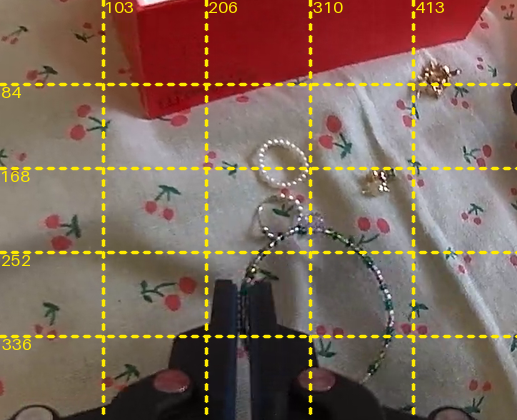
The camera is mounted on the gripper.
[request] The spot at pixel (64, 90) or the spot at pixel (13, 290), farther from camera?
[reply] spot at pixel (64, 90)
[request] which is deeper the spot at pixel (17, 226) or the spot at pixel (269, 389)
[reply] spot at pixel (17, 226)
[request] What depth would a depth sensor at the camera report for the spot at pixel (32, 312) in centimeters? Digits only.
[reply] 13.0
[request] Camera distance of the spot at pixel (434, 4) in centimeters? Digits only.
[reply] 17.1
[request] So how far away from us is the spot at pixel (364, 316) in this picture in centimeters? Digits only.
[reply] 15.0
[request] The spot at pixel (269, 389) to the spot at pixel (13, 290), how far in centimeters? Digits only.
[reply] 9.7
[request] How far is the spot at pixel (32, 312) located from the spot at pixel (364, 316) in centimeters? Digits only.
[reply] 11.4
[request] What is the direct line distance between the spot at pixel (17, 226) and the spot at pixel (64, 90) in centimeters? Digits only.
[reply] 5.6
